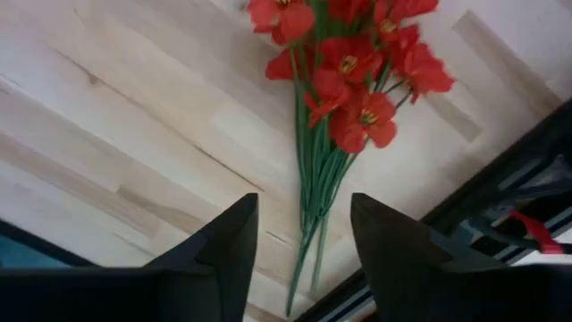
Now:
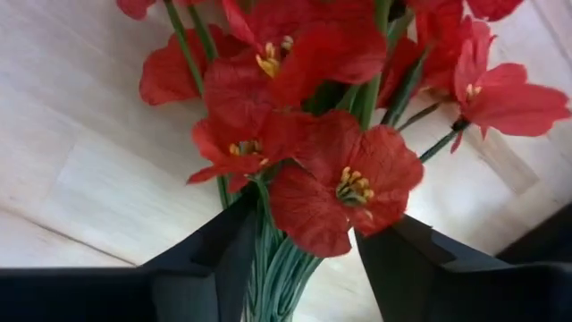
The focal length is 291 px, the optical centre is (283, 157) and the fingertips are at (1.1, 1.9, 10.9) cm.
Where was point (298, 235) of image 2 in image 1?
[342, 140]
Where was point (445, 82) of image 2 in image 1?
[401, 69]
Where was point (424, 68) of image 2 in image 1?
[392, 63]
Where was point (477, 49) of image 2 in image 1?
[414, 55]
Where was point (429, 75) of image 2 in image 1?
[395, 66]
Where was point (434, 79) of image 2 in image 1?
[397, 68]
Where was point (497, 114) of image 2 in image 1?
[425, 83]
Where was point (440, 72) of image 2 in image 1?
[399, 65]
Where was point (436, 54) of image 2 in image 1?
[397, 58]
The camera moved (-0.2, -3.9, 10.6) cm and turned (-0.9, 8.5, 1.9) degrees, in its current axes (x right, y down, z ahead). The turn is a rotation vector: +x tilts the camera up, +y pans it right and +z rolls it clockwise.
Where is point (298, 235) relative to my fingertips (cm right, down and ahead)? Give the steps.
Match in image 1: (342, 140)
Lens distortion: small
Corrected for the turn = (342, 140) rotated by (0.9, -8.5, -1.9) degrees = (297, 135)
Parallax in y = 135 − 235 = -100 px
Pixels from centre = 135 − 157 = -22 px
Depth = (focal length × move down − pixels from centre × move ahead) ÷ parallax = (291 × (-3.9) − (-22) × 10.6) ÷ (-100) = (-1134.9 − (-233.2)) ÷ (-100) = -901.7 ÷ (-100) = 9.0 cm
Right of the camera = (x − centre x) × depth ÷ focal length = (298 − 283) × 9.0 ÷ 291 = 0.5 cm
Down from the camera = (y − centre y) × depth ÷ focal length = (235 − 157) × 9.0 ÷ 291 = 2.4 cm
Offset = (right, down, depth) − fingertips = (0.5, 2.4, 9.0) − (1.1, 1.9, 10.9) = (-0.6, 0.5, -1.9) cm
Would the fingertips close on that exact spot? yes
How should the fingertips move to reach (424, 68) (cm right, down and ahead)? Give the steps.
Match in image 1: (392, 63)
Lens distortion: small
Corrected for the turn = (392, 63) rotated by (0.9, -8.5, -1.9) degrees = (342, 59)
Parallax in x = 342 − 424 = -82 px
Pixels from centre = 342 − 283 = 59 px
Depth = (focal length × move right − pixels from centre × move ahead) ÷ parallax = (291 × (-0.2) − 59 × 10.6) ÷ (-82) = (-58.2 − 625.4) ÷ (-82) = -683.6 ÷ (-82) = 8.3 cm
Right of the camera = (x − centre x) × depth ÷ focal length = (424 − 283) × 8.3 ÷ 291 = 4.0 cm
Down from the camera = (y − centre y) × depth ÷ focal length = (68 − 157) × 8.3 ÷ 291 = -2.5 cm
Offset = (right, down, depth) − fingertips = (4.0, -2.5, 8.3) − (1.1, 1.9, 10.9) = (2.9, -4.4, -2.6) cm
Would the fingertips close on that exact spot? no
